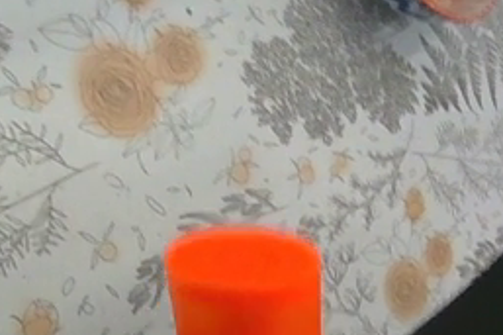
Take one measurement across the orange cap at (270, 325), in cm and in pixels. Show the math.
True size: about 2.6 cm
Endpoints: (177, 325), (321, 325)
Size in pixels = 321 - 177 = 144 px
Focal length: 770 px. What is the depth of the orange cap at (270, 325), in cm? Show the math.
Depth = focal length * true size / size in pixels = 770 * 2.6 / 144 = 13.9 cm
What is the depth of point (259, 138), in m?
0.42
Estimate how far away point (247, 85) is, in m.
0.42
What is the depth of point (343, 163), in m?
0.46
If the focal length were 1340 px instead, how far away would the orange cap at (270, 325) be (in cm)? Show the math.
Depth = focal length * true size / size in pixels = 1340 * 2.6 / 144 = 24.2 cm
